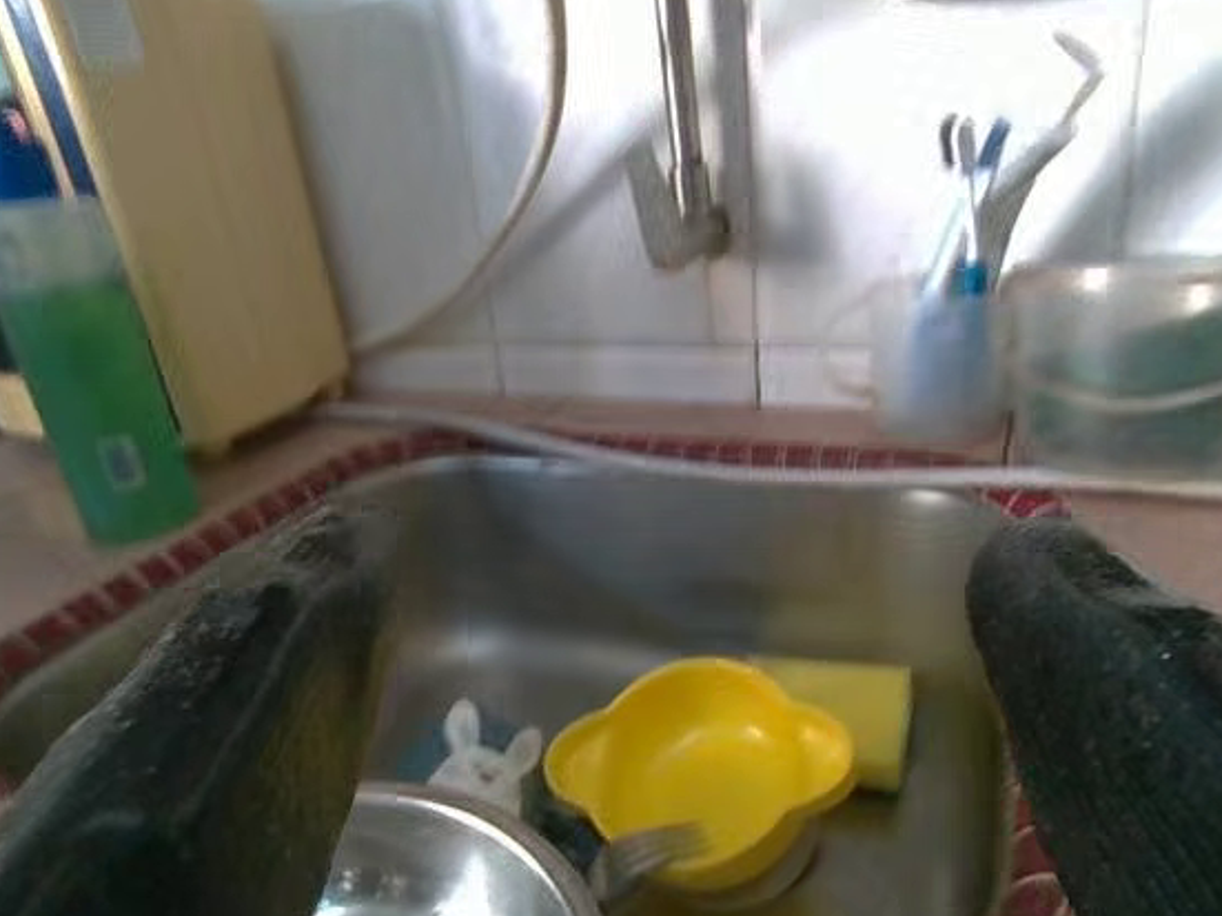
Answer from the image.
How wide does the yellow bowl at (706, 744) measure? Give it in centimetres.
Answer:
10.9cm
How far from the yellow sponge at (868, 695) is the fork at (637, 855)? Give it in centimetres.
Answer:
16.6cm
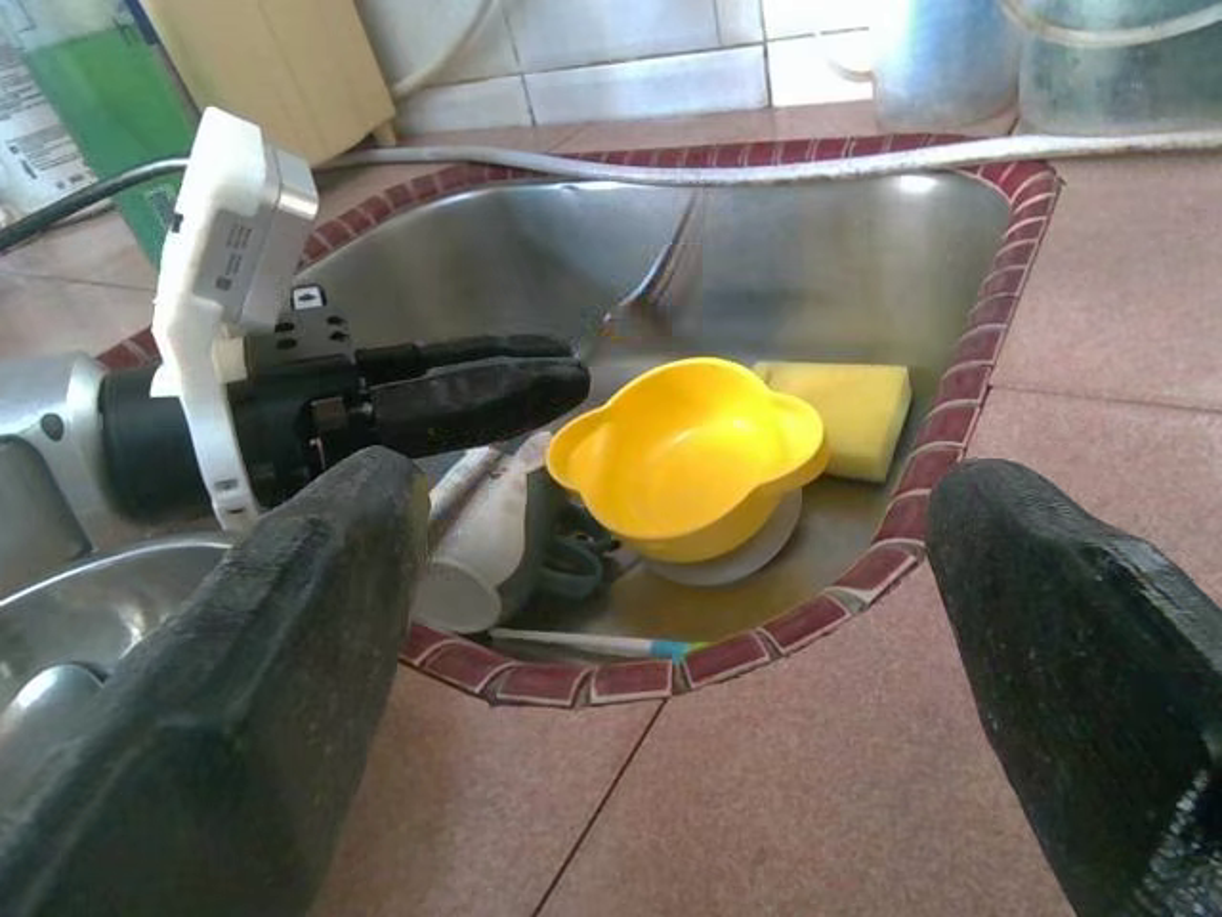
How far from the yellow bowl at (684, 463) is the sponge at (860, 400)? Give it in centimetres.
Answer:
10.7cm
